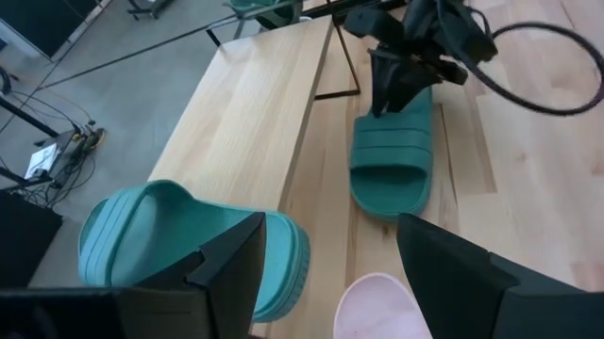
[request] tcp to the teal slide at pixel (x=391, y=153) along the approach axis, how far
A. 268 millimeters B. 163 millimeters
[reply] A.
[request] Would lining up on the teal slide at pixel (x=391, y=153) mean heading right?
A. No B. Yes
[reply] B.
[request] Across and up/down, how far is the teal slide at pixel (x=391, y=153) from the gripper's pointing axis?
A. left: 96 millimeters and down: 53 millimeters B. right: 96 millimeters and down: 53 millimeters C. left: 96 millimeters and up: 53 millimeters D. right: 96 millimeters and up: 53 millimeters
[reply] B.
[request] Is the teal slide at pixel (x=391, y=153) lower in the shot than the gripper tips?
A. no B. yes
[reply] A.
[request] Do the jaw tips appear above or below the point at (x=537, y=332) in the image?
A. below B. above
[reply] B.
